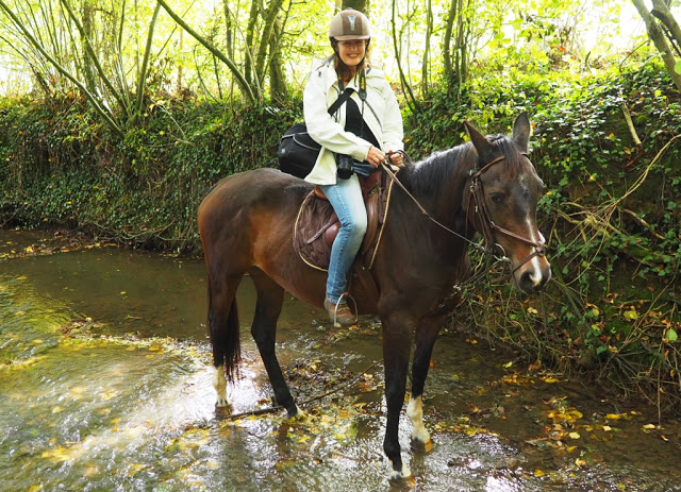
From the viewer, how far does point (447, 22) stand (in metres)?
6.26

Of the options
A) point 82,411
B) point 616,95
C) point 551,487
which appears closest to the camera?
point 551,487

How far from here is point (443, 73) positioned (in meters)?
6.61

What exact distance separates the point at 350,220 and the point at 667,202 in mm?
3033

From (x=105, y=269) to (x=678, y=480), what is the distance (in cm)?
890

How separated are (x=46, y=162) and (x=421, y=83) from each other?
10.9 metres

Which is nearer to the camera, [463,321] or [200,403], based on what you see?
[200,403]

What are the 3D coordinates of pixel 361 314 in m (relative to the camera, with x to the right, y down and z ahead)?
(0.16, 0.52, 3.69)

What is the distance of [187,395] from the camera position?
4.49 metres

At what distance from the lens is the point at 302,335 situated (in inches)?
234

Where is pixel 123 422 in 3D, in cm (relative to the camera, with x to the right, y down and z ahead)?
(-180, 147, 399)

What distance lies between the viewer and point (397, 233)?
323cm

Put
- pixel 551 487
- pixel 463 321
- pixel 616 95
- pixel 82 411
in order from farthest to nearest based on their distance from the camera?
pixel 463 321 > pixel 616 95 > pixel 82 411 > pixel 551 487

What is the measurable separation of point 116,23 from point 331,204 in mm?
10157

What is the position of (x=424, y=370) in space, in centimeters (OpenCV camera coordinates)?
(64, 95, 367)

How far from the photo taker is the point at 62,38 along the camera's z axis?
12273 mm

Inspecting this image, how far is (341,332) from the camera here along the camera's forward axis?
19.7 ft

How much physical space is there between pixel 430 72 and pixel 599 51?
286 centimetres

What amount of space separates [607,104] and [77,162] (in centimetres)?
1200

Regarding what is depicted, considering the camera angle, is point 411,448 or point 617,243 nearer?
point 411,448

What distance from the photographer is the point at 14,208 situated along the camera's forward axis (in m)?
13.2

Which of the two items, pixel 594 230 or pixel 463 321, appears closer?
pixel 594 230

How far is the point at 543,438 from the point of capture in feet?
12.0
